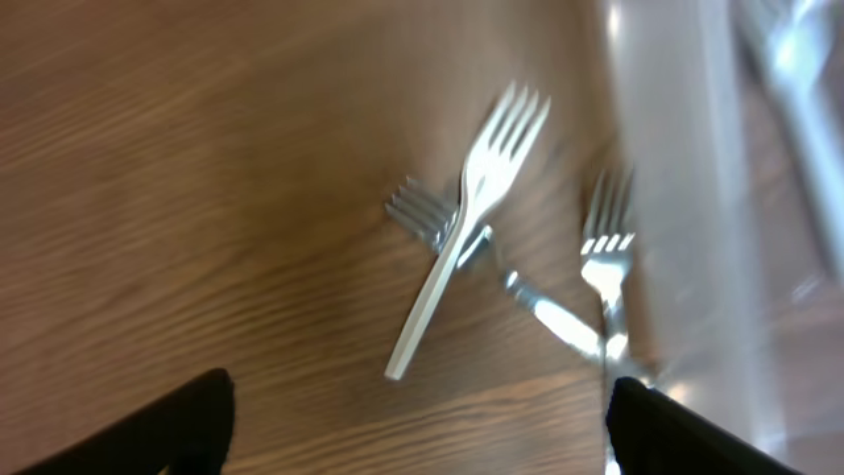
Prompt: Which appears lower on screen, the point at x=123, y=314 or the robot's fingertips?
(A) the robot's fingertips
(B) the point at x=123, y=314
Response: A

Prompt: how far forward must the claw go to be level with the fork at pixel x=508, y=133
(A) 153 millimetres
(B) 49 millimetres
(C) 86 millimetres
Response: A

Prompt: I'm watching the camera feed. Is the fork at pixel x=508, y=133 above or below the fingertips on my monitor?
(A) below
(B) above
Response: B

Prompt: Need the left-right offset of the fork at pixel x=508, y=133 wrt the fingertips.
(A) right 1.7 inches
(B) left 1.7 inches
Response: A

